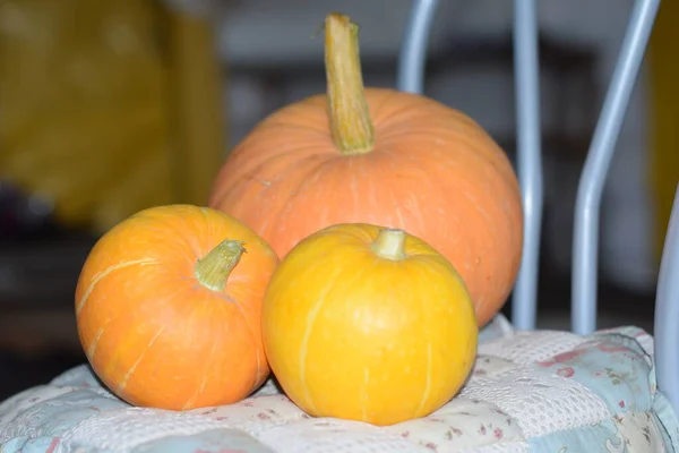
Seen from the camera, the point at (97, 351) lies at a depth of 39.9 in.
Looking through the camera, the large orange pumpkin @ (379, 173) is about 44.8 in away.
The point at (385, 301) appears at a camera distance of 37.2 in.
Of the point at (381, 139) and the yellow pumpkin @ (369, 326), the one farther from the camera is the point at (381, 139).
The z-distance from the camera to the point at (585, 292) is 46.8 in.
